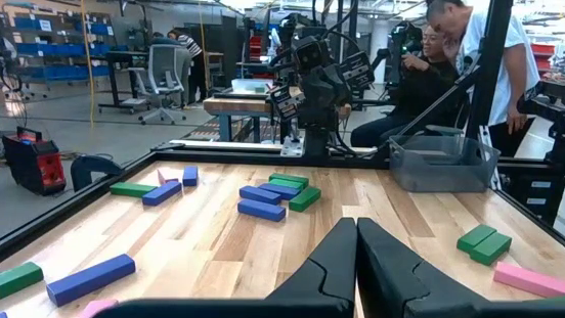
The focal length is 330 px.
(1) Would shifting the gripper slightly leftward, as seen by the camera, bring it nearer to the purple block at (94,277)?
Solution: yes
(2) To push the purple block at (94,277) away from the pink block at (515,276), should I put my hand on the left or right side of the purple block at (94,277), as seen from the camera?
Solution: right
